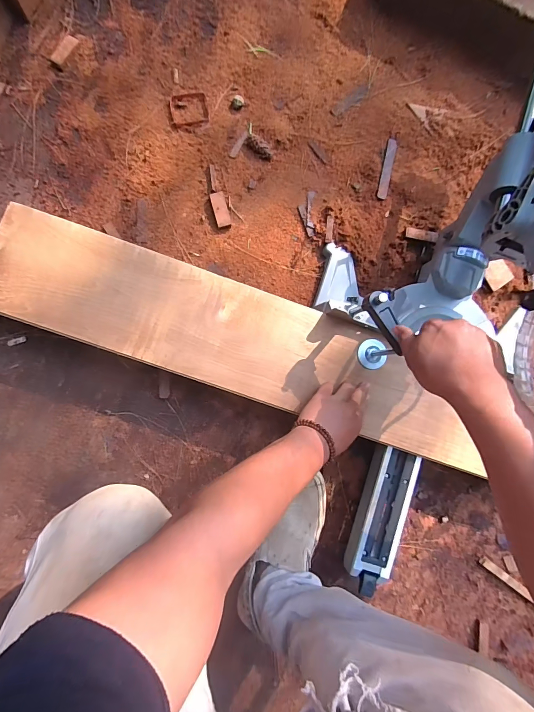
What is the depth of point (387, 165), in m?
0.68
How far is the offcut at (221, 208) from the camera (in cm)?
65.1
